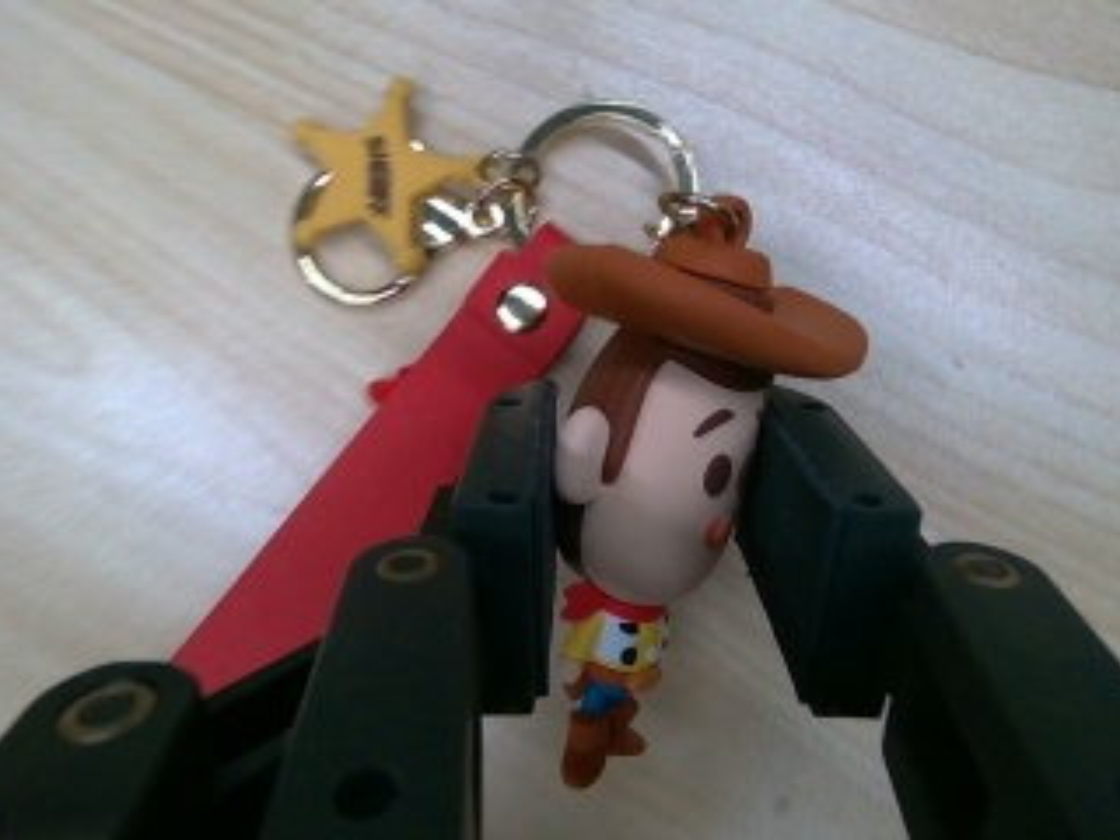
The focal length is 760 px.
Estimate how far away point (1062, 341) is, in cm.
12.4
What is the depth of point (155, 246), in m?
0.123
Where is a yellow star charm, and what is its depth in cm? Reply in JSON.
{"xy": [386, 169], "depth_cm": 11.9}
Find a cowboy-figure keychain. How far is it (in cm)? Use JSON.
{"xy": [719, 330], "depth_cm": 7.8}
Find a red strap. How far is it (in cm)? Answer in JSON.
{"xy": [362, 509], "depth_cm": 11.6}
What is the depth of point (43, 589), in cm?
12.4
